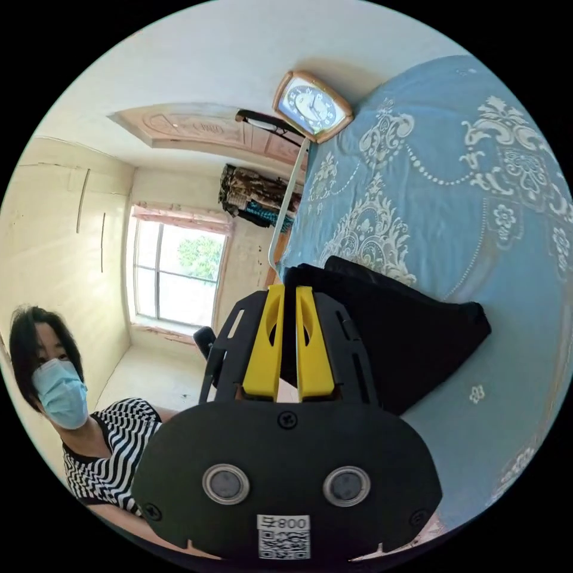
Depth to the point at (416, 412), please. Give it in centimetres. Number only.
15.7
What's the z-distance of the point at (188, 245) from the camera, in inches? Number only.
104.9
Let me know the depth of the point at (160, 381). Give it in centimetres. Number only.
251.0
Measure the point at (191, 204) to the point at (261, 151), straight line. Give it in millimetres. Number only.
1576
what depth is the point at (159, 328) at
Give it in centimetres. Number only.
287.9
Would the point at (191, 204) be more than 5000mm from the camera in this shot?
no
